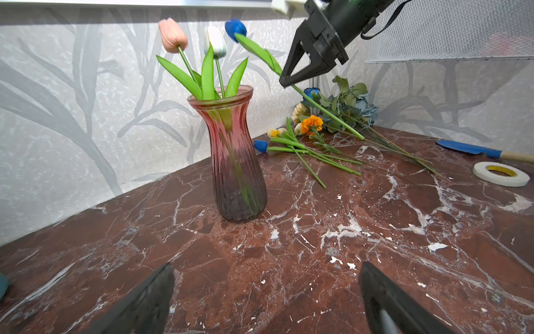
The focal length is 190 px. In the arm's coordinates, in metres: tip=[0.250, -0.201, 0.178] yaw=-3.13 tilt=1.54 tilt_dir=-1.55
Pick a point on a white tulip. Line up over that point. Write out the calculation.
White tulip: pixel (212, 34)
Where the gripper would land: below the picture
Error right in the picture ~ -0.065 m
Error up in the picture ~ 0.285 m
Picture right, in the arm's axes = (cos(yaw), sin(yaw)) = (cos(-3.13), sin(-3.13)) = (-1.000, -0.012)
Picture up, in the arm's axes = (-sin(yaw), cos(yaw)) = (0.012, -1.000)
Move = error right * picture right + error up * picture up = -0.065 * (-1.000, -0.012) + 0.285 * (0.012, -1.000) = (0.068, -0.284) m
Goal = tip + move = (0.250, -0.201) + (0.068, -0.284) = (0.318, -0.485) m
Distance to move = sqrt(0.068**2 + (-0.284)**2) = 0.292 m
Lined up before moving (within 0.02 m)? 0.292 >= 0.02, so no
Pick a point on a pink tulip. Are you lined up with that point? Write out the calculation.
Pink tulip: pixel (173, 36)
Where the gripper would land: below the picture
Error right in the picture ~ -0.112 m
Error up in the picture ~ 0.251 m
Picture right, in the arm's axes = (cos(yaw), sin(yaw)) = (cos(-3.13), sin(-3.13)) = (-1.000, -0.012)
Picture up, in the arm's axes = (-sin(yaw), cos(yaw)) = (0.012, -1.000)
Move = error right * picture right + error up * picture up = -0.112 * (-1.000, -0.012) + 0.251 * (0.012, -1.000) = (0.115, -0.250) m
Goal = tip + move = (0.250, -0.201) + (0.115, -0.250) = (0.365, -0.451) m
Distance to move = sqrt(0.115**2 + (-0.250)**2) = 0.275 m
Lined up (within 0.02 m)? 0.275 >= 0.02, so no
